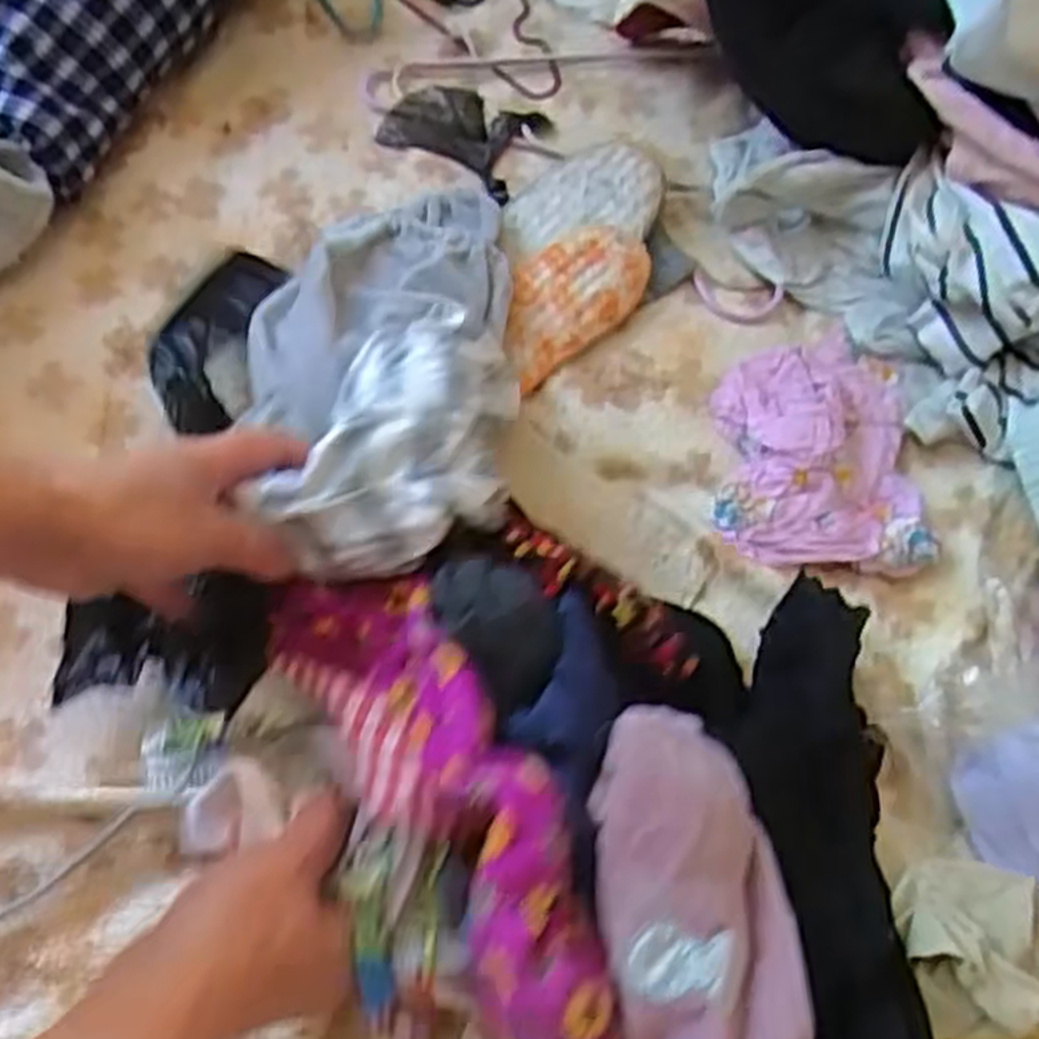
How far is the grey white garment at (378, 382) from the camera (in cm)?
54.0
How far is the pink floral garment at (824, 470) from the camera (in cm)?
56.9
